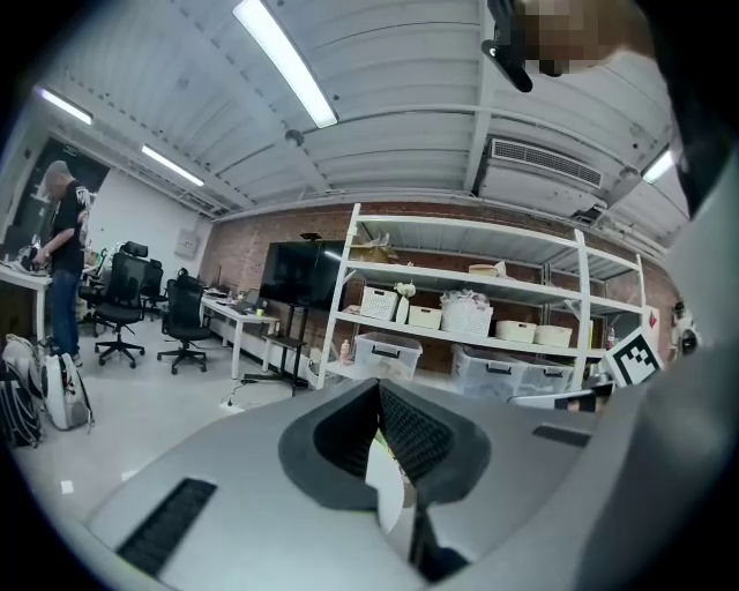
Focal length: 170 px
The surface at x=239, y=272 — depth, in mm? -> 2739 mm.
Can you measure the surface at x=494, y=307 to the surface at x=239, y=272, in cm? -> 393.8 cm.
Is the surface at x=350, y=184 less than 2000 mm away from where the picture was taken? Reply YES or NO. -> NO.
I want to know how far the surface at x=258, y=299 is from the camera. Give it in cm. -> 203.1 cm.
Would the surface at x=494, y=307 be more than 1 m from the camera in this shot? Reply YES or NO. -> YES.
